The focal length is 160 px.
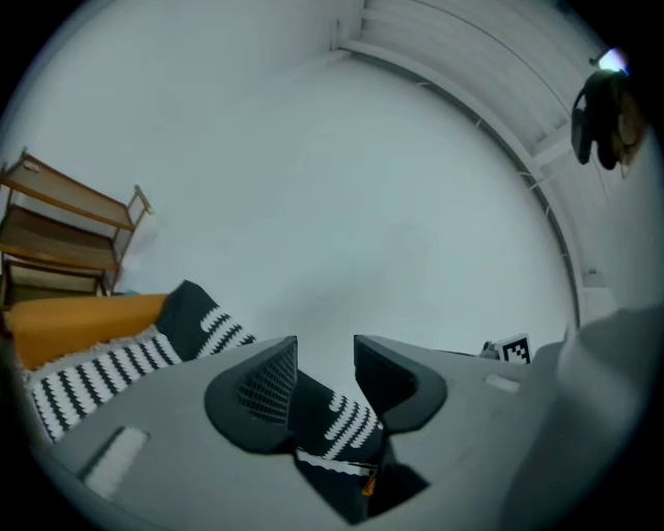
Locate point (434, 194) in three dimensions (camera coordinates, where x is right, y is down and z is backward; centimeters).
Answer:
(52.5, -35.3, -65.5)

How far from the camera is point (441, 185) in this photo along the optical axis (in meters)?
0.662

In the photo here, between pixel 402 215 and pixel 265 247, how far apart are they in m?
0.602

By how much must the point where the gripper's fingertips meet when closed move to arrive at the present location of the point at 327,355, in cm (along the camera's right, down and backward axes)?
(-1.3, 31.3, -47.3)

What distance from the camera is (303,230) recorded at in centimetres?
61.7

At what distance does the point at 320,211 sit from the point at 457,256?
681 mm

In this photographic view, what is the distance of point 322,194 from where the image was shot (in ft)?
2.079

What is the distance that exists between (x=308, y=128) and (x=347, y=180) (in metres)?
0.395

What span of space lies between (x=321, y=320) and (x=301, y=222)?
403 mm

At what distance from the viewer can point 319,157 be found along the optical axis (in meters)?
0.650

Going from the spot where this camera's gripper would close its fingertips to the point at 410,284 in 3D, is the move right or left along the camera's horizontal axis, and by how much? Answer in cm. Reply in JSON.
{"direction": "right", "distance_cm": 33.8}

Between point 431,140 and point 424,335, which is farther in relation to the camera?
point 431,140

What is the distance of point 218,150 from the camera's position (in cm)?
63.4

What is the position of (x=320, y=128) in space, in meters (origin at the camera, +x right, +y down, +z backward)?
(-0.045, -0.722, -0.668)

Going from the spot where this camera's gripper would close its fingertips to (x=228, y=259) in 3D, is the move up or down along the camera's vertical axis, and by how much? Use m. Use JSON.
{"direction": "up", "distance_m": 0.075}

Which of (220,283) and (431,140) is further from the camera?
(431,140)

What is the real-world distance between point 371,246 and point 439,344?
56.9 cm

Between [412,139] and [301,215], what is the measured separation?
778 millimetres

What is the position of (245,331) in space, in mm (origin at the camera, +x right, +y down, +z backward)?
(-333, 266, -557)

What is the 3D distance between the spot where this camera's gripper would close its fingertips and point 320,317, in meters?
0.510

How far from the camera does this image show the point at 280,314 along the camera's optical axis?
0.588 m

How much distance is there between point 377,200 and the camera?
2.102 ft

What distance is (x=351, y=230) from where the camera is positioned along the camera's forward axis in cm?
62.5

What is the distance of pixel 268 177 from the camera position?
2.070ft
